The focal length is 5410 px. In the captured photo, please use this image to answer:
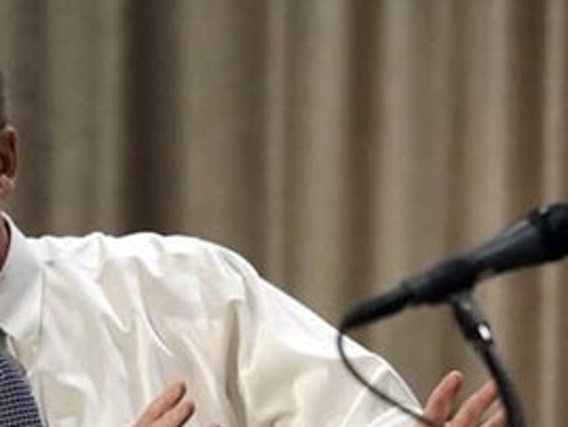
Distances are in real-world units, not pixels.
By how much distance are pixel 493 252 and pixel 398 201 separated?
3639mm

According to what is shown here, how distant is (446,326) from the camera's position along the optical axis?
931 cm

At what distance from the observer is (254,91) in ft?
32.0

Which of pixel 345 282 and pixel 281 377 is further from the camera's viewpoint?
pixel 345 282

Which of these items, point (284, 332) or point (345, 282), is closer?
point (284, 332)

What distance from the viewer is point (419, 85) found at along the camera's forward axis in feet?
30.8

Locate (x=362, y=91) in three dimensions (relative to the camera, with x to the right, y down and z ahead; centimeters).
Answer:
(14, -21, 953)

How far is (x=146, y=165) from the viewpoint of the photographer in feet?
32.8

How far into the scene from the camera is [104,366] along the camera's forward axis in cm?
815

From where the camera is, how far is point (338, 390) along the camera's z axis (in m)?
7.95

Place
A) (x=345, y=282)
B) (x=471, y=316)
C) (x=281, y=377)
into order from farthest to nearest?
1. (x=345, y=282)
2. (x=281, y=377)
3. (x=471, y=316)

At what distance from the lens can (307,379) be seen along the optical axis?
7.96 m

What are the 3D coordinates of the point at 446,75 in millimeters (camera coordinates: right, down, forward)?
(281, -239, 9335)

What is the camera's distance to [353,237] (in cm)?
949

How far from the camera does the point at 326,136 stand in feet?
31.4

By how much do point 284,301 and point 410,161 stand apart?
3.97 feet

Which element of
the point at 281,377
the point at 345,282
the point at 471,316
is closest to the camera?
the point at 471,316

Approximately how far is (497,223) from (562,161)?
18 cm

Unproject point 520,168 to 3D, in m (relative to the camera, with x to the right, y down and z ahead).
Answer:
(0.40, -0.08, 9.16)

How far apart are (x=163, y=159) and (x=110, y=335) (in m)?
1.81

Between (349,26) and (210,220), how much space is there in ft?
1.62

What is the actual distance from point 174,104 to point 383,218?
0.68m

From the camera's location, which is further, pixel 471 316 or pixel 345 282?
pixel 345 282
